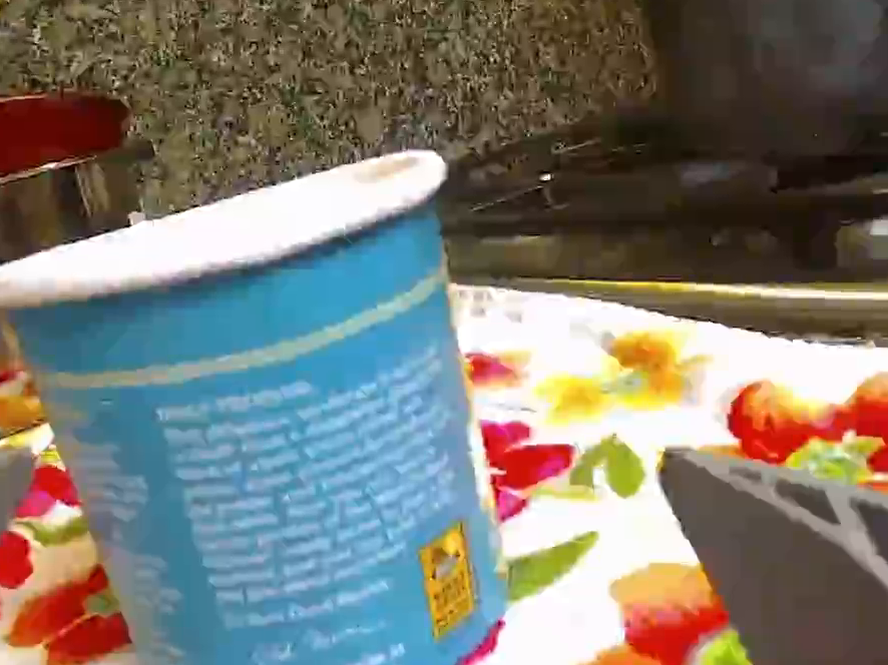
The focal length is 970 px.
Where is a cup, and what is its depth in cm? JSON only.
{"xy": [271, 453], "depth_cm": 14.5}
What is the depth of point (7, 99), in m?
0.388
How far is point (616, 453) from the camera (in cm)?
22.5
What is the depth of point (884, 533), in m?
0.083
